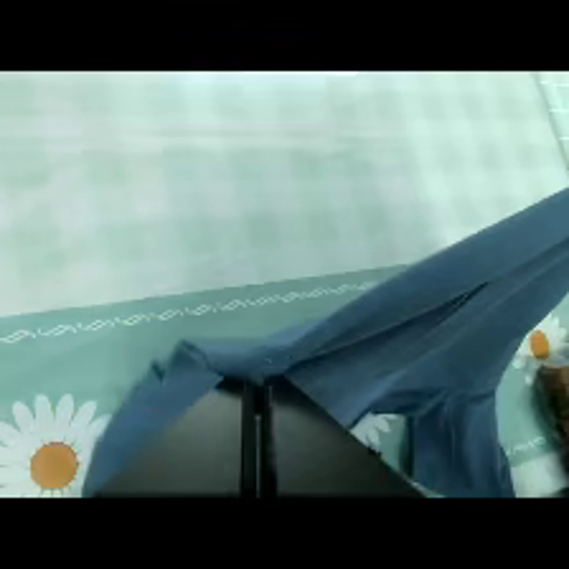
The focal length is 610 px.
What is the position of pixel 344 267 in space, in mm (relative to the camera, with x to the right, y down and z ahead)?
(87, -29, 675)

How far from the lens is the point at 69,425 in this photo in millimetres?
511

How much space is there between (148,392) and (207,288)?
0.388 feet

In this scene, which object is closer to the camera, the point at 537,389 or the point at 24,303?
the point at 24,303

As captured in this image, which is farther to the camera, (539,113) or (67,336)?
(539,113)

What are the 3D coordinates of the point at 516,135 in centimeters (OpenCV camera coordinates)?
(35.4, -22.4, 85.8)

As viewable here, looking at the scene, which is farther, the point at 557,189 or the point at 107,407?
the point at 557,189

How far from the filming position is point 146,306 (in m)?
0.567

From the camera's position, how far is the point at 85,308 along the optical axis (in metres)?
0.543

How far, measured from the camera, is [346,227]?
2.264 feet

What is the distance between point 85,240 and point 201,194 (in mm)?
130

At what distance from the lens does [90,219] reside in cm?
56.7

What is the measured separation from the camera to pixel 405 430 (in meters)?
0.650

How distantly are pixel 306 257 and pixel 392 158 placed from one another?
193 mm

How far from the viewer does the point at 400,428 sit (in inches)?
25.53

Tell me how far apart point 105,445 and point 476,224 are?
1.737 feet

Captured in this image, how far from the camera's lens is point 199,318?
58.7cm

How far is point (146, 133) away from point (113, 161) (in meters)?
0.049

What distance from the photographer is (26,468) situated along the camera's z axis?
48.9cm

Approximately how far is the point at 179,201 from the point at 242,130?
11.9 cm

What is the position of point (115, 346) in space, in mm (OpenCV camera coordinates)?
(-134, 47, 545)
